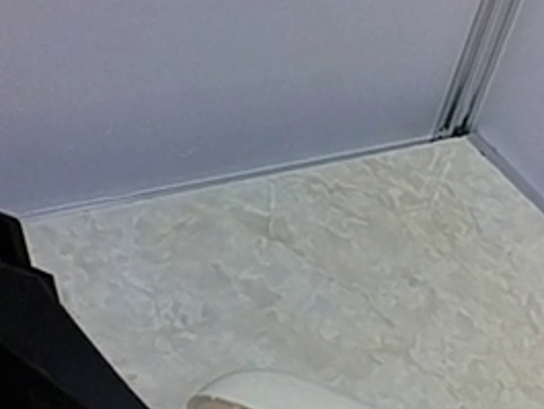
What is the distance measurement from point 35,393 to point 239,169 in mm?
592

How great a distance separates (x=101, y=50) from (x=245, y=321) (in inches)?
9.88

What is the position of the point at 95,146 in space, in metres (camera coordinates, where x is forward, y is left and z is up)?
(0.627, 0.162, 0.050)

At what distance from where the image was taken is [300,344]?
536 millimetres

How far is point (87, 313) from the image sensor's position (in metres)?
0.525

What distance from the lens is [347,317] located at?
564 millimetres

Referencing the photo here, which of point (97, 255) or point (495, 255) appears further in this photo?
point (495, 255)

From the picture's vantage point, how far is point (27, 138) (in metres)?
0.586

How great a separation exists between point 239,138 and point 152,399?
0.310 meters

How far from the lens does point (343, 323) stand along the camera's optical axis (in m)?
0.556

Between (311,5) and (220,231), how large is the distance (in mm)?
225

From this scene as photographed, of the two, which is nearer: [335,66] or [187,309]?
[187,309]

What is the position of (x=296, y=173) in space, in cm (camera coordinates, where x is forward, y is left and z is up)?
(69.4, -2.5, 3.1)

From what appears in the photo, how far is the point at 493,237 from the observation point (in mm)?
666

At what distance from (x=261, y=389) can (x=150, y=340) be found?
412 mm

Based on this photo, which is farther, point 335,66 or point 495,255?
point 335,66

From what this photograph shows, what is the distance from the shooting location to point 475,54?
0.779 m

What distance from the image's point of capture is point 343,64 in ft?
2.322

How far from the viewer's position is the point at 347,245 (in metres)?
0.628

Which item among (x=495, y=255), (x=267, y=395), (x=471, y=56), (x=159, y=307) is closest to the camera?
(x=267, y=395)

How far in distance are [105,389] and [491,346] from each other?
1.561 ft

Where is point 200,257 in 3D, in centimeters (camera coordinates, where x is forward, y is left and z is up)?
(58.9, 6.1, -4.5)

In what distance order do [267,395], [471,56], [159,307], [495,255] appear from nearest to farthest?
1. [267,395]
2. [159,307]
3. [495,255]
4. [471,56]
